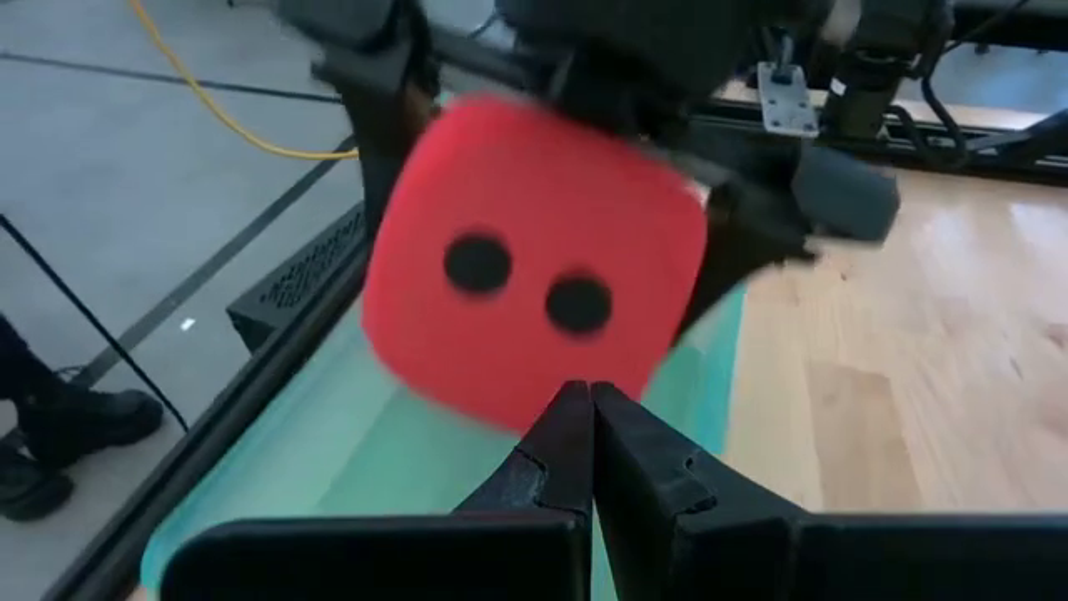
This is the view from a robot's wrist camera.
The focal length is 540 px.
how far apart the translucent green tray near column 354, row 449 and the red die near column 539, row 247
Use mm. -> 199
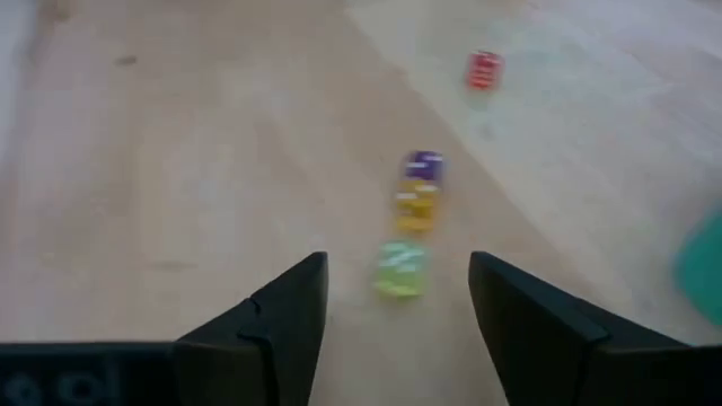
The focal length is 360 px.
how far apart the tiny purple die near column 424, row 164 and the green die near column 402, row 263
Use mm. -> 43
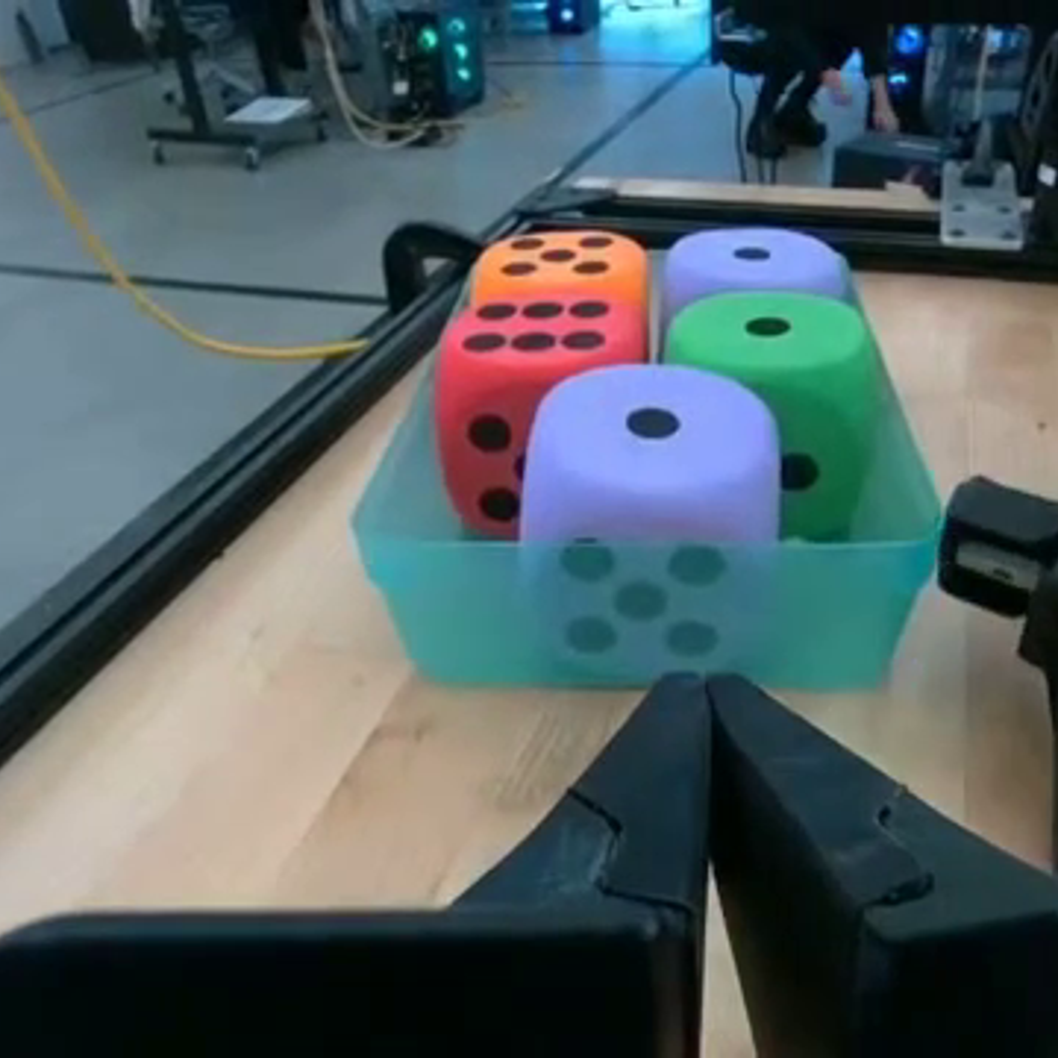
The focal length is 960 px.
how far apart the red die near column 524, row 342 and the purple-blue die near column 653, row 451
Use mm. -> 98
